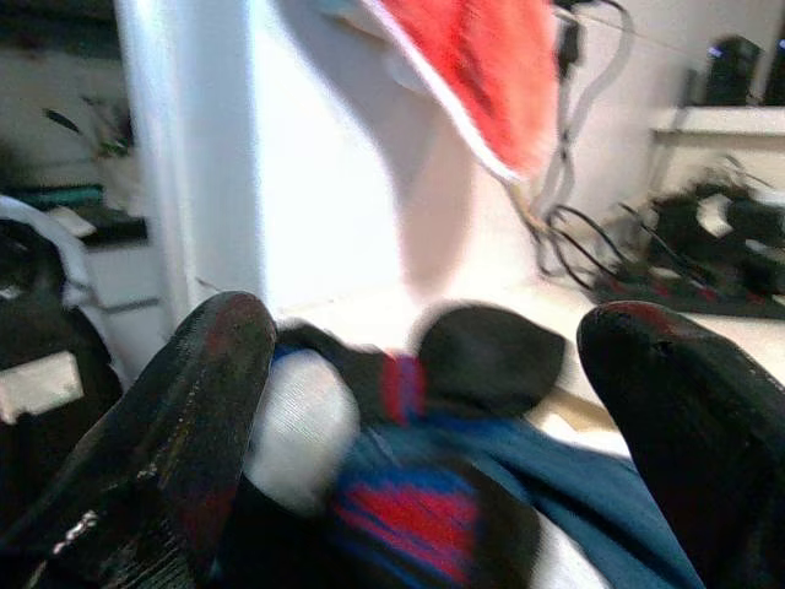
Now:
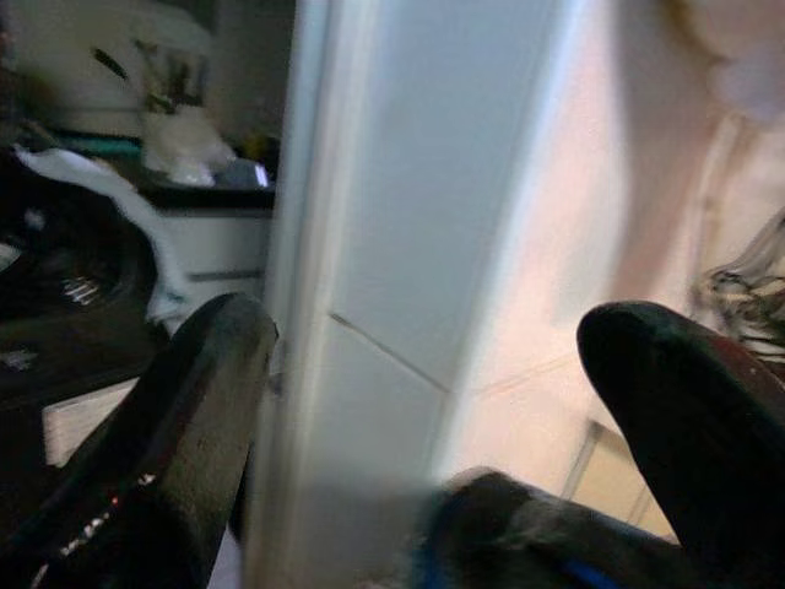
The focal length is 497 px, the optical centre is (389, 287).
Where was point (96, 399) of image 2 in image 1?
[31, 369]
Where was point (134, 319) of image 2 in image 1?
[50, 308]
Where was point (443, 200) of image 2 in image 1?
[223, 174]
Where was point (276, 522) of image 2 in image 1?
hidden
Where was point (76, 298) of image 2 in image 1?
[4, 295]
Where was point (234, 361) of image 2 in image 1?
on the gripper
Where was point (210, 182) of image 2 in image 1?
hidden
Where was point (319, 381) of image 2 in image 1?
hidden
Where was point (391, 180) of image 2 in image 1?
[199, 168]
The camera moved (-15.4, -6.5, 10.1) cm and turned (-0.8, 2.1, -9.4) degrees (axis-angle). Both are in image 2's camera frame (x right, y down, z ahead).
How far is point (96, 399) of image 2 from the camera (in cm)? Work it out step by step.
Match in image 1: (31, 369)
Lens distortion: small
Corrected for the turn = (31, 369) rotated by (0.8, -2.1, 9.4) degrees = (-5, 302)
Disparity in x = -5 − 96 = -101 px
Pixels from centre = -5 − 389 = -394 px
Depth = (focal length × move right − pixels from centre × move ahead) / disparity = (497 × (-15.4) − (-394) × 10.1) / (-101) = (-7653.8 − (-3979.4)) / (-101) = -3674.4 / (-101) = 36.4 cm
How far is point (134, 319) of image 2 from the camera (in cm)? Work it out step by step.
Match in image 1: (50, 308)
Lens distortion: small
Corrected for the turn = (50, 308) rotated by (0.8, -2.1, 9.4) degrees = (24, 243)
Disparity in x = 24 − 134 = -110 px
Pixels from centre = 24 − 389 = -365 px
Depth = (focal length × move right − pixels from centre × move ahead) / disparity = (497 × (-15.4) − (-365) × 10.1) / (-110) = (-7653.8 − (-3686.5)) / (-110) = -3967.3 / (-110) = 36.1 cm
